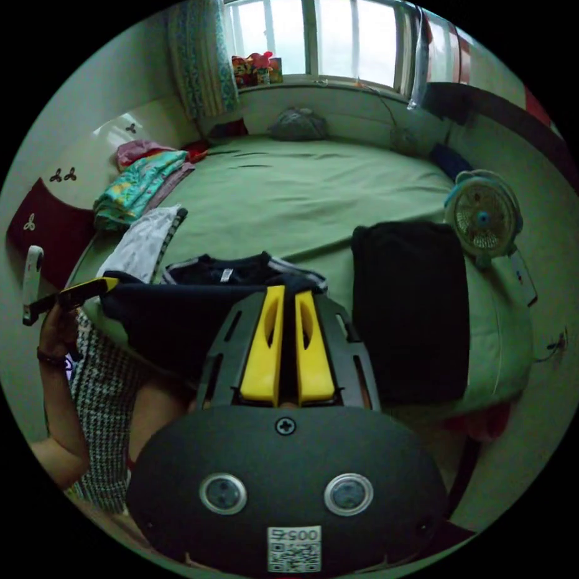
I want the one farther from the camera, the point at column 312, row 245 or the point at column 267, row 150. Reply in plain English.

I'd go with the point at column 267, row 150.

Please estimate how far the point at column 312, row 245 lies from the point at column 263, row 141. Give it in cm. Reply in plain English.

My estimate is 111.9 cm.

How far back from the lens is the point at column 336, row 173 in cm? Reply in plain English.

66.5 cm from the camera.

